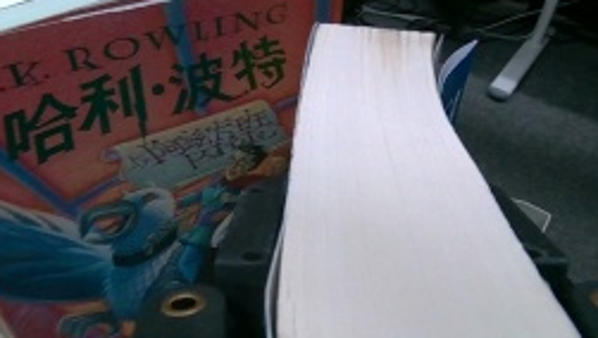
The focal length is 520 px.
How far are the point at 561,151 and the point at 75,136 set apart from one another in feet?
4.88

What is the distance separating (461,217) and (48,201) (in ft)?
0.54

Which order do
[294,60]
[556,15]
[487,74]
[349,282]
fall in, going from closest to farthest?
[349,282]
[294,60]
[487,74]
[556,15]

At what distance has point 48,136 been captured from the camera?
0.609 ft

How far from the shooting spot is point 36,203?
0.634ft

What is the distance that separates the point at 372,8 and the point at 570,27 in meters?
0.73

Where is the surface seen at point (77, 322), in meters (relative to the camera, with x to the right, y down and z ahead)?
(-0.095, 0.066, 0.225)

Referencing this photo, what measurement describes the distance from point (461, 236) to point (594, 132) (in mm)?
1650

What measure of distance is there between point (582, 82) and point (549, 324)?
1.87 m

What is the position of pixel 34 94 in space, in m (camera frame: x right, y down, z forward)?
(-0.088, -0.025, 0.176)

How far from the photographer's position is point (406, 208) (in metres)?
0.08

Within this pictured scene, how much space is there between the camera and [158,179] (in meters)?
0.22

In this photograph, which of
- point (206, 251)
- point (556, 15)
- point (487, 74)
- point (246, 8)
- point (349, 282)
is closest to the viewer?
point (349, 282)

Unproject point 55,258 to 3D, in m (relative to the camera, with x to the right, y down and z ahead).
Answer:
(-0.096, 0.035, 0.207)

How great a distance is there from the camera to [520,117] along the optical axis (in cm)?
152.7

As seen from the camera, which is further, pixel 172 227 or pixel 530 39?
pixel 530 39

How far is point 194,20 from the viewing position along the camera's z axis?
0.633 feet

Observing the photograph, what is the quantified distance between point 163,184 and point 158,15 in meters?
0.07

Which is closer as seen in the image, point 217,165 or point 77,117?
point 77,117

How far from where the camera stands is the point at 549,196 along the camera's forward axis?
130.6 centimetres

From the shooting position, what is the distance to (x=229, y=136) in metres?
0.23

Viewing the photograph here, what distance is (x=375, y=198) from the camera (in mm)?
85

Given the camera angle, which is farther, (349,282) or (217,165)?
(217,165)
